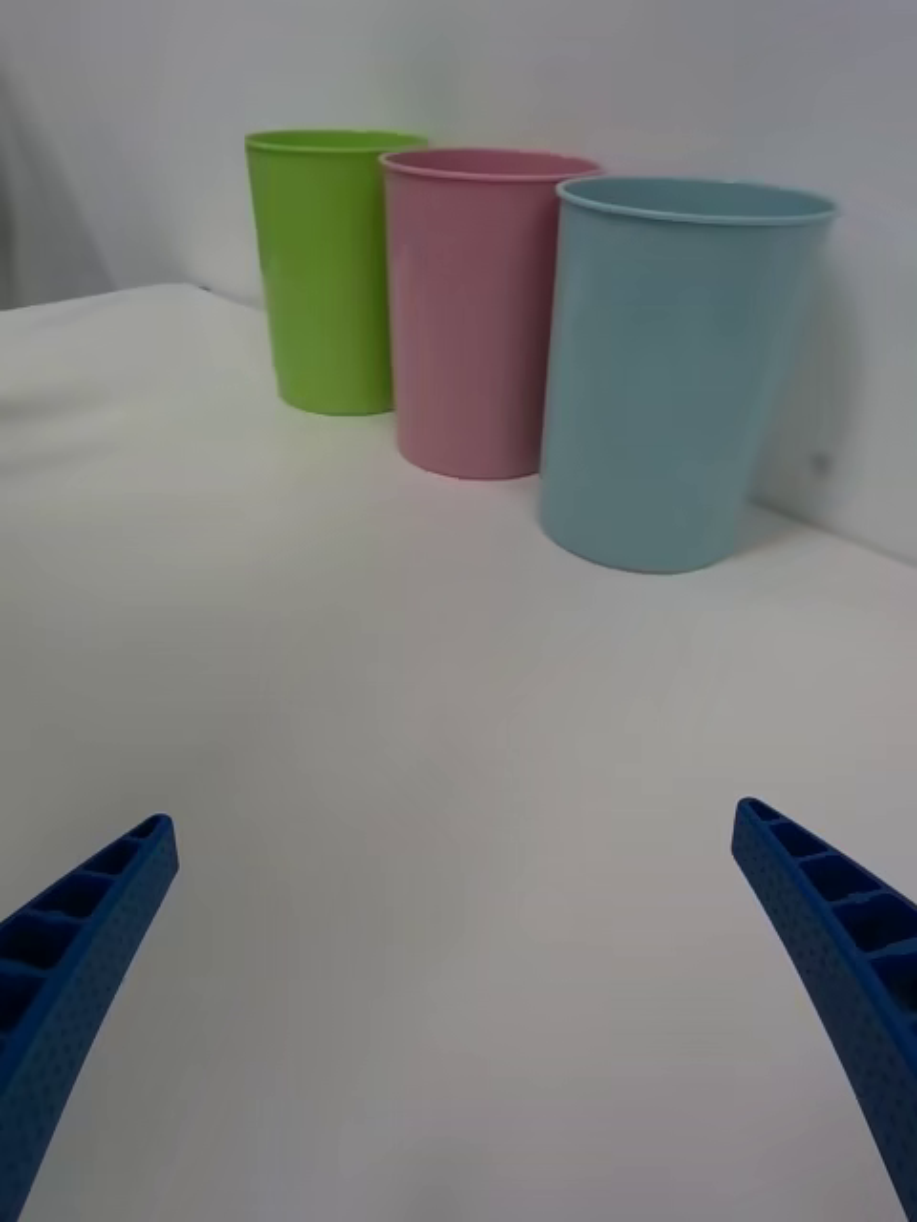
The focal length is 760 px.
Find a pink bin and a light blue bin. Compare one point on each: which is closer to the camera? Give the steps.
Pink bin: at (469, 256), depth: about 51.1 cm
Light blue bin: at (669, 337), depth: about 41.7 cm
Compare the depths: 41.7 < 51.1
Closer to the camera: light blue bin
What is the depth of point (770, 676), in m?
0.43
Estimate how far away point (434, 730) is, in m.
0.39
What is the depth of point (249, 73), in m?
0.81
